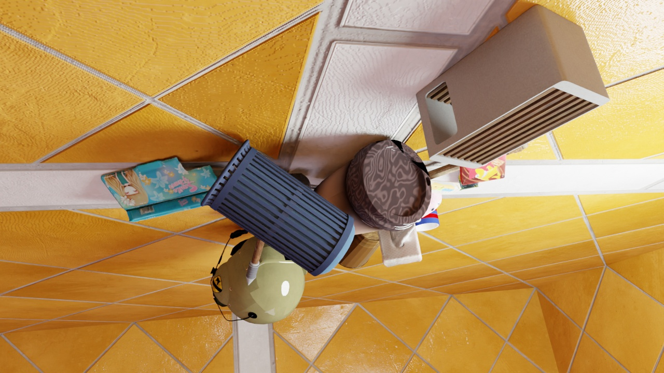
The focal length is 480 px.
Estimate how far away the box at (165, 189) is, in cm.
94.2
